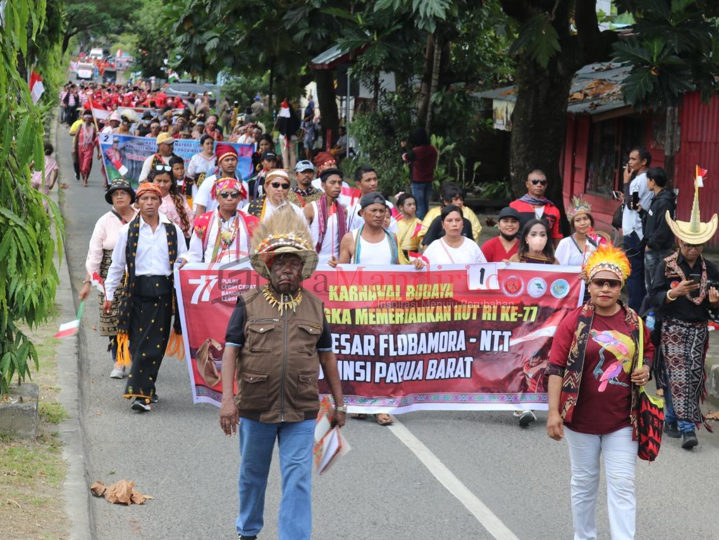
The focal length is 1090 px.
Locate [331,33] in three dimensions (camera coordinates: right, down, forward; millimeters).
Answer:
(-420, -3480, 16062)

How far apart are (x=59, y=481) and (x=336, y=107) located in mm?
26272

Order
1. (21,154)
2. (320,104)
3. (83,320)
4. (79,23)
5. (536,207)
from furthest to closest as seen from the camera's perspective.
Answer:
(79,23) → (320,104) → (83,320) → (536,207) → (21,154)

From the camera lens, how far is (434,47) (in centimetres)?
2325

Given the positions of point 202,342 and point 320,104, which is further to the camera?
point 320,104

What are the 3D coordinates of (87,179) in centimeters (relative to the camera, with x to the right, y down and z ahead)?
(-702, -233, 2809)

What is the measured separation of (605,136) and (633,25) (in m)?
9.62

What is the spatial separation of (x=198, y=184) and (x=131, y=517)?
10592 mm

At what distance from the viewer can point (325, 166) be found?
42.5ft

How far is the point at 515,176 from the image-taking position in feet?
51.9

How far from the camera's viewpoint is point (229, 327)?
17.3 feet

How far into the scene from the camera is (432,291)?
28.1ft

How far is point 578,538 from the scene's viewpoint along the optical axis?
5540mm

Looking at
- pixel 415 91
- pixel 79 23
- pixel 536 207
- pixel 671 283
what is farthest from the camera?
pixel 79 23

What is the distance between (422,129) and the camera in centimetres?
1999

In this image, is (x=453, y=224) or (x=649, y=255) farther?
(x=649, y=255)

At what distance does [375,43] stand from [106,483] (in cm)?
819

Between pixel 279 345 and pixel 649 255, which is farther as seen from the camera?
pixel 649 255

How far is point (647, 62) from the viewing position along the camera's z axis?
11979mm

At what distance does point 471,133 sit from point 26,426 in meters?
18.0

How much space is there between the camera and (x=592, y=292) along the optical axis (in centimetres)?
553

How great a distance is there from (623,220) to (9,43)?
8780mm

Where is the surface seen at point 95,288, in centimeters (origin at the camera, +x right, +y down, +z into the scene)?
(-337, 24, 1390)
